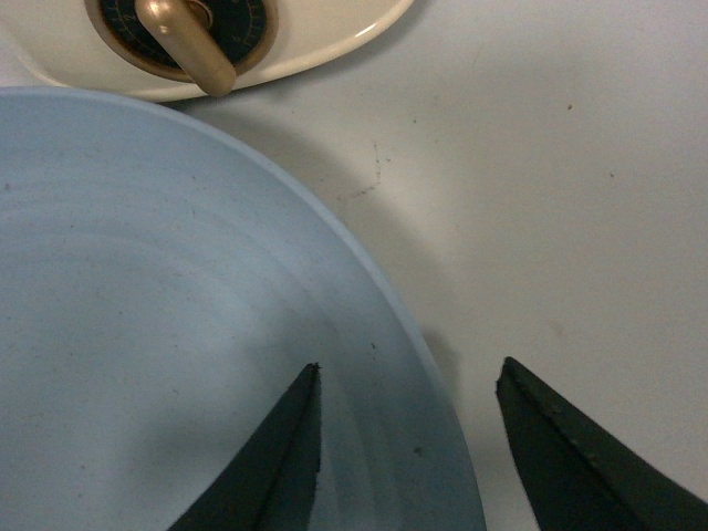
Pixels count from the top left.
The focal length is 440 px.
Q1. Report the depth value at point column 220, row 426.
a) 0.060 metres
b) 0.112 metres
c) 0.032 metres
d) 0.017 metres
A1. b) 0.112 metres

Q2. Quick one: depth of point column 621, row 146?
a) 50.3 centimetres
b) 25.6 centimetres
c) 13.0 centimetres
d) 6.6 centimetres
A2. c) 13.0 centimetres

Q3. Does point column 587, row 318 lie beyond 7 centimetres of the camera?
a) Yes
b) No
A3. a) Yes

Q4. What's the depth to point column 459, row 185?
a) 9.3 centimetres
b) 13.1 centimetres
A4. b) 13.1 centimetres

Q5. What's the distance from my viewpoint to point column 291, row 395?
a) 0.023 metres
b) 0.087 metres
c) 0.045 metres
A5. b) 0.087 metres

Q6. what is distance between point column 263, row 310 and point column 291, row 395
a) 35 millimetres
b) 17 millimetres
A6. a) 35 millimetres

